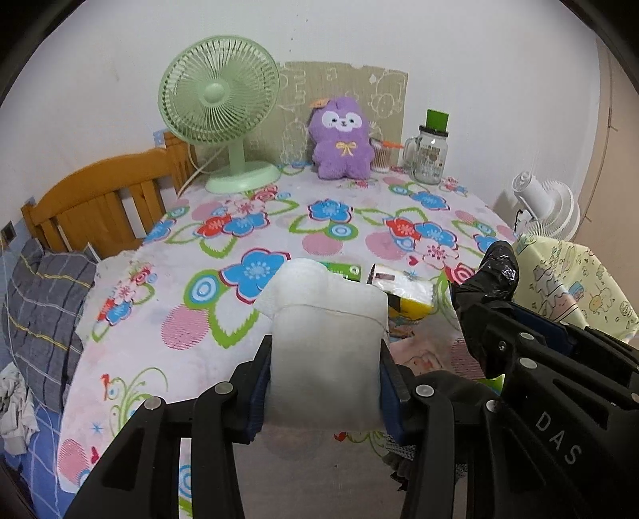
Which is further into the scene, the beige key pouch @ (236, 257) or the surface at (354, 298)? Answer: I can't find the beige key pouch in this picture.
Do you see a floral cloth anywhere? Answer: Yep
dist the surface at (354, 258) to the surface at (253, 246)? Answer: Around 5.4 in, point to point.
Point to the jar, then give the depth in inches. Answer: (429, 160), 19.2 in
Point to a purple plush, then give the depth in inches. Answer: (342, 140), 18.4 in
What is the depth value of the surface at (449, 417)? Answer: Its depth is about 2.4 in.
